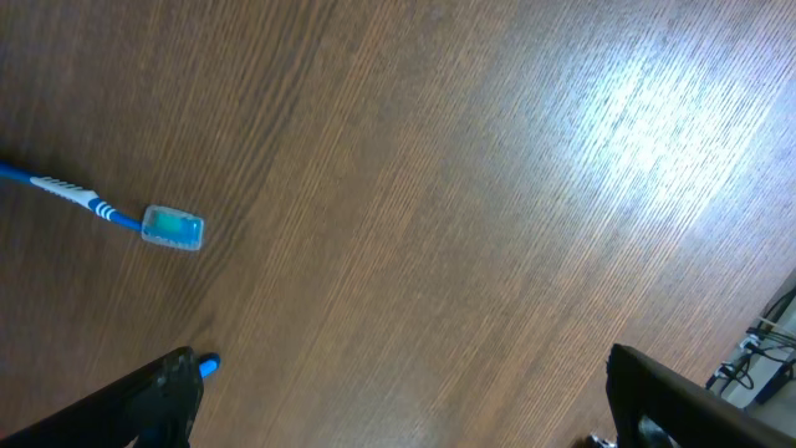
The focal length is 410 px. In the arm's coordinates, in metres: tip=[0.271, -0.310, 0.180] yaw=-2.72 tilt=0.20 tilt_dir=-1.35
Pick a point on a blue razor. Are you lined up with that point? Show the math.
Blue razor: pixel (169, 228)
Spot straight below the gripper: (384, 208)
Error right in the picture ≈ -0.145 m
Error up in the picture ≈ -0.012 m
Picture right, in the arm's axes = (cos(yaw), sin(yaw)) = (cos(-2.72), sin(-2.72)) = (-0.912, -0.409)
Picture up, in the arm's axes = (-sin(yaw), cos(yaw)) = (0.409, -0.912)
Move = error right × picture right + error up × picture up = -0.145 × (-0.912, -0.409) + (-0.012) × (0.409, -0.912) = (0.127, 0.070) m
Goal = tip + move = (0.271, -0.310) + (0.127, 0.070) = (0.398, -0.240) m
Length of the move = √(0.127² + 0.070²) = 0.145 m
Lined up (within 0.02 m)? 0.145 ≥ 0.02, so no
